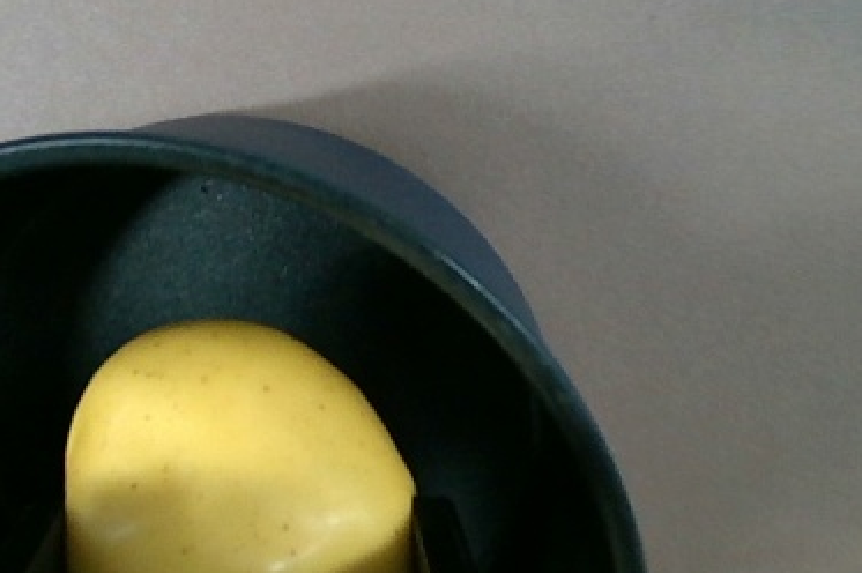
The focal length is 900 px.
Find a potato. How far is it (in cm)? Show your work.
Pixel: (239, 525)
Endpoints: (68, 542), (410, 542)
Size in the image = 410 − 68 = 342 px
Physical size ≈ 5.6 cm
Distance = focal length × physical size / size in the image = 900 × 5.6 / 342 = 14.7 cm
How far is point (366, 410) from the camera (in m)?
0.157
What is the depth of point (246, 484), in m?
0.139
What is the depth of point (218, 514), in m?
0.138
